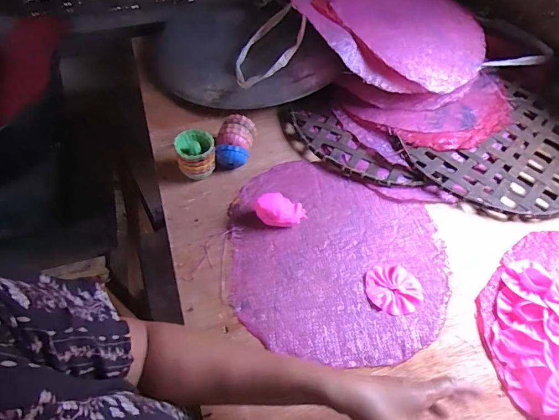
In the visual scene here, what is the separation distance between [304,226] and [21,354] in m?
0.44

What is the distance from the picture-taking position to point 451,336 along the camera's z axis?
1.752ft

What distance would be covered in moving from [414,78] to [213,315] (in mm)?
530

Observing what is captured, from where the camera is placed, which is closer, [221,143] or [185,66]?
[221,143]

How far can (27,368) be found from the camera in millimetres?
235

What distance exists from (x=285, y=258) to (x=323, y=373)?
22.4cm

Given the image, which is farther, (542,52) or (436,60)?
(542,52)

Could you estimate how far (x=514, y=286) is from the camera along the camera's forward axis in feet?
1.85

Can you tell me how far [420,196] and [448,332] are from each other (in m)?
0.23

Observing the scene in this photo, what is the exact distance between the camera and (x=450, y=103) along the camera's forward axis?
764 mm

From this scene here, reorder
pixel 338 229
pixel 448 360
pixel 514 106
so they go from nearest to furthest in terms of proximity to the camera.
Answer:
pixel 448 360 < pixel 338 229 < pixel 514 106

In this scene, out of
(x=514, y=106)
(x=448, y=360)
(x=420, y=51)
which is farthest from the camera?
(x=514, y=106)

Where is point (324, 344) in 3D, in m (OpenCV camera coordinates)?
(0.060, 0.180, 0.523)

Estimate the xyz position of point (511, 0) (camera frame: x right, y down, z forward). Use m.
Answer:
(0.603, -0.546, 1.017)

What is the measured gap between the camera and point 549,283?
0.55 metres

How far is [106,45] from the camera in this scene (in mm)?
1057

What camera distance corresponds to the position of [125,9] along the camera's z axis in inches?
47.03

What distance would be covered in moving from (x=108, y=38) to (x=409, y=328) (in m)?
1.02

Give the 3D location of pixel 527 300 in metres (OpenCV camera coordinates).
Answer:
(0.348, 0.126, 0.549)

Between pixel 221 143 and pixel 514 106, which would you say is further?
pixel 514 106

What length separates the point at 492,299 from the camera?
0.56 metres

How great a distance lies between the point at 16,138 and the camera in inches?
31.96

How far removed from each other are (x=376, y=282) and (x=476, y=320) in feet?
0.47
